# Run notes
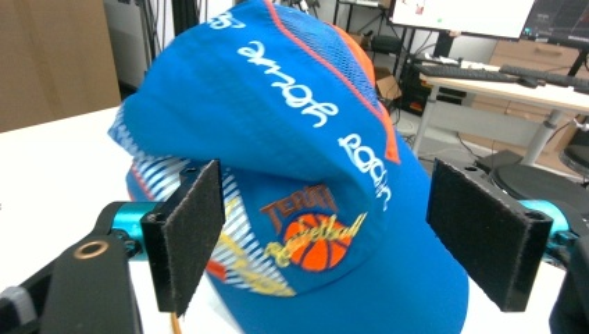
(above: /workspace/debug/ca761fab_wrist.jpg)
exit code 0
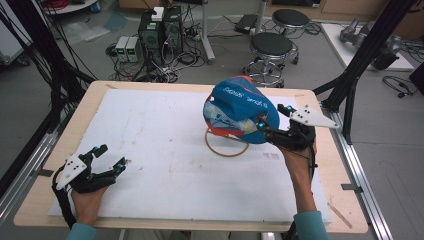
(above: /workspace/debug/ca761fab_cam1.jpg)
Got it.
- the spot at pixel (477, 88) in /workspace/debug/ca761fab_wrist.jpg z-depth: 122 cm.
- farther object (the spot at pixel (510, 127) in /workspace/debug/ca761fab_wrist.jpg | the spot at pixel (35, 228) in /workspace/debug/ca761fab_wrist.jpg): The spot at pixel (510, 127) in /workspace/debug/ca761fab_wrist.jpg.
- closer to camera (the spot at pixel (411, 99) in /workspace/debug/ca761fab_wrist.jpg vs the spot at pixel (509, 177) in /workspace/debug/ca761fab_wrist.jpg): The spot at pixel (509, 177) in /workspace/debug/ca761fab_wrist.jpg.
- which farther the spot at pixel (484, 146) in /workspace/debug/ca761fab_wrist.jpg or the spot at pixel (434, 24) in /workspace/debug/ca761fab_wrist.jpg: The spot at pixel (484, 146) in /workspace/debug/ca761fab_wrist.jpg.
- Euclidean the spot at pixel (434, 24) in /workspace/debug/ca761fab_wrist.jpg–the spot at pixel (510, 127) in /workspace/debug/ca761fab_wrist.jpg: 71 cm.
